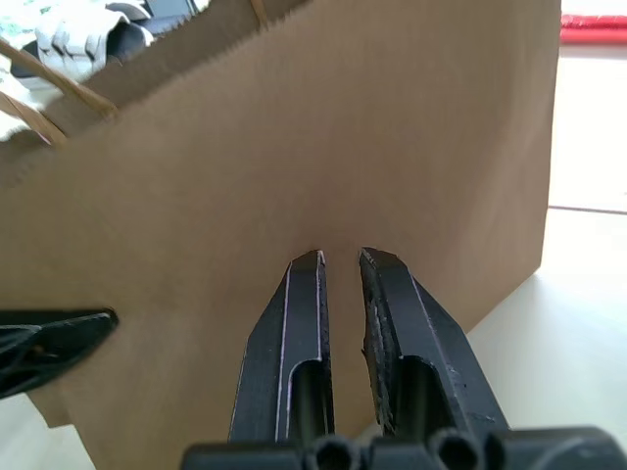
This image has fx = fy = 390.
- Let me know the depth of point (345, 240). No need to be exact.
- 4 inches
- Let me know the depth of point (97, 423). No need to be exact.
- 4 inches
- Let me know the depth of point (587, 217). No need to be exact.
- 8 inches
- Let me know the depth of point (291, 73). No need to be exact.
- 3 inches
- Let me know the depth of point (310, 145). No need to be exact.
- 4 inches
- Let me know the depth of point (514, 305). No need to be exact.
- 7 inches
